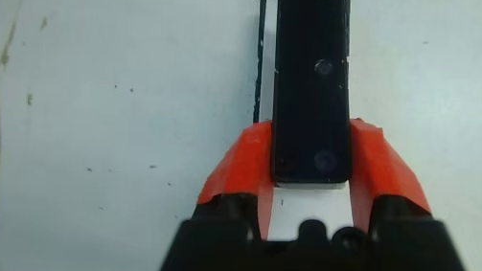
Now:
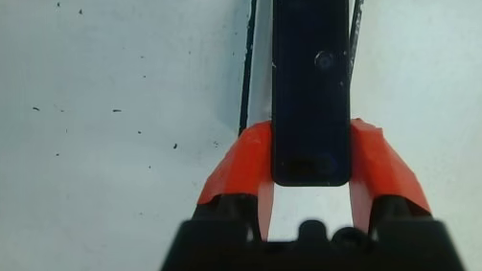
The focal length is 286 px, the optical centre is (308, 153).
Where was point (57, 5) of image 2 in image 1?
[115, 88]
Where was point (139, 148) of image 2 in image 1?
[168, 198]
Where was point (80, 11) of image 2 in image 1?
[132, 91]
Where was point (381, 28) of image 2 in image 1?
[373, 77]
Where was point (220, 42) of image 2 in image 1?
[237, 103]
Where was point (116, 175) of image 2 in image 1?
[147, 224]
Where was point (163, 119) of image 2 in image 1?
[189, 170]
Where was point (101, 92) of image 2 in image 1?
[141, 151]
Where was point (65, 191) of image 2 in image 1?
[103, 240]
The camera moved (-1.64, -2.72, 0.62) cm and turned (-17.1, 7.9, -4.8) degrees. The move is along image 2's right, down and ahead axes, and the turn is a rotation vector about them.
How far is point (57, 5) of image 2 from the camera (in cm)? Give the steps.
Match in image 1: (115, 88)
Lens distortion: too large to triangulate
Depth: about 12.6 cm
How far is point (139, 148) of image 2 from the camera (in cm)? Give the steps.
Match in image 1: (168, 198)
Lens distortion: small
Corrected for the turn = (168, 198) rotated by (17.1, -7.9, 4.8) degrees = (114, 97)
Shift in y = 97 - 148 = -51 px
Pixels from centre = 97 - 153 = -56 px
Depth = (focal length * move down - pixels from centre * move ahead) / shift = (286 * (-2.72) - (-56) * 0.62) / (-51) = (-777.92 - (-34.72)) / (-51) = -743.2 / (-51) = 14.6 cm
